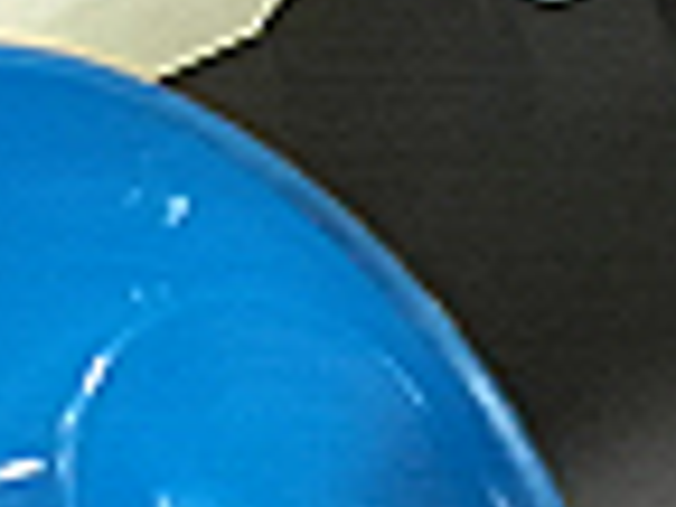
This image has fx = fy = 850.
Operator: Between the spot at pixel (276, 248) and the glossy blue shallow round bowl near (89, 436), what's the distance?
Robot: about 2.7in
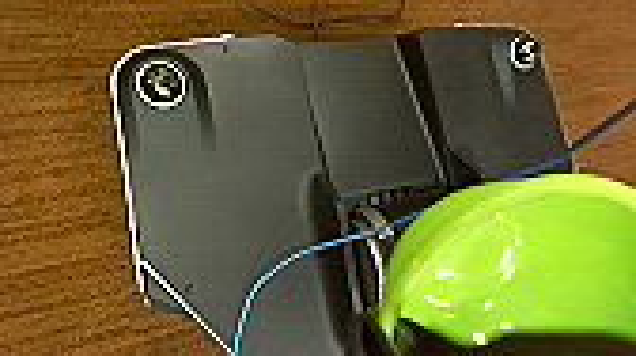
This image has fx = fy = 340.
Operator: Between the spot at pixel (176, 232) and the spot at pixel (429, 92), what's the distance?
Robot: about 15.6in
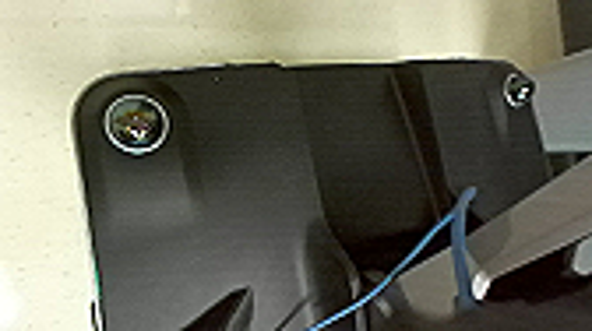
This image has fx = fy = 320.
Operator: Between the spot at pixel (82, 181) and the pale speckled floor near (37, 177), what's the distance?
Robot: about 12.3in
